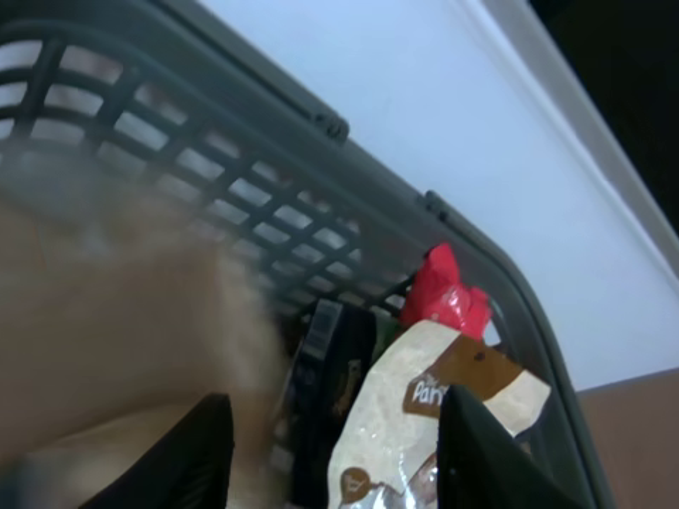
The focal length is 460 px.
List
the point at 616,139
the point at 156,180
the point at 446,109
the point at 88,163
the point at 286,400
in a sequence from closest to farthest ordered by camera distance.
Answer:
the point at 88,163
the point at 156,180
the point at 446,109
the point at 286,400
the point at 616,139

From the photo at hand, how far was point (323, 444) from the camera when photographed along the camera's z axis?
32.7 cm

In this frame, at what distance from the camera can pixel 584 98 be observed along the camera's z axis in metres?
0.367

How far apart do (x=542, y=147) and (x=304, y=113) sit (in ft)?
0.686

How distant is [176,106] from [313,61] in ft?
0.337

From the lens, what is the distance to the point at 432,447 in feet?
0.998

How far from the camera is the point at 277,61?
0.938 feet

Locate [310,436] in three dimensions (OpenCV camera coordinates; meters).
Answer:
(-0.022, 0.134, 0.337)

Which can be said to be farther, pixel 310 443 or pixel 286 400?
pixel 286 400

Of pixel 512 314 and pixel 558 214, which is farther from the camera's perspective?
pixel 558 214

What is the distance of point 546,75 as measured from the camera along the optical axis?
0.328m

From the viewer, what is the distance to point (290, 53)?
28.3 cm

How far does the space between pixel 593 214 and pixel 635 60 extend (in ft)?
0.427

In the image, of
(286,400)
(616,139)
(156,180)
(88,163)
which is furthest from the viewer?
(616,139)

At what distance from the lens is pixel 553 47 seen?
1.097 ft

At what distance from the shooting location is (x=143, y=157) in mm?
250

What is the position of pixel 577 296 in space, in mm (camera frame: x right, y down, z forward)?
(274, 48, 548)

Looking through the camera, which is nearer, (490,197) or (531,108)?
(531,108)

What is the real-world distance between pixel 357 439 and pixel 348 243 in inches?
5.18

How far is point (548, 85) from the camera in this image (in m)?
0.330

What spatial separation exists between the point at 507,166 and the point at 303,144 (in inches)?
7.57

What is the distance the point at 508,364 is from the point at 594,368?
1.648 feet

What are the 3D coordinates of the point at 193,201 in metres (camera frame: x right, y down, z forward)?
(-0.092, -0.033, 0.282)
